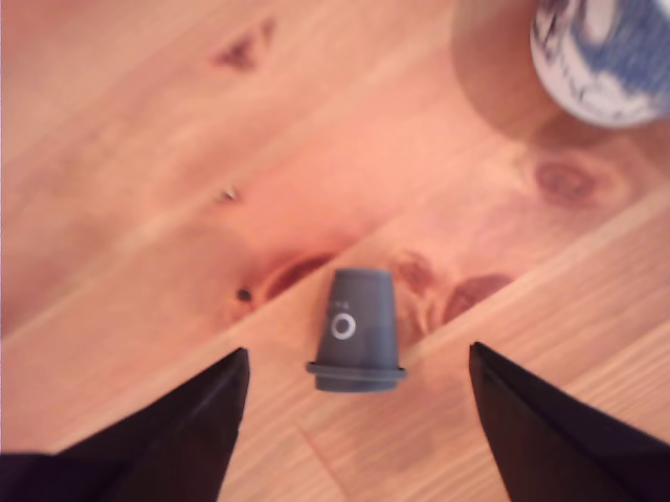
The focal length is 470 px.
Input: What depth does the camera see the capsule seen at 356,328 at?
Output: about 191 mm
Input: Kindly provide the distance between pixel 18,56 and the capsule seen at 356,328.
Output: about 210 mm
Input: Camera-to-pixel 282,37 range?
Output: about 225 mm
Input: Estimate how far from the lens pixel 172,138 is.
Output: about 226 mm
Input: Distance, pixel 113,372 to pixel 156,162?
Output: about 102 mm
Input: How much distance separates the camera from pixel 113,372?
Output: about 226 mm
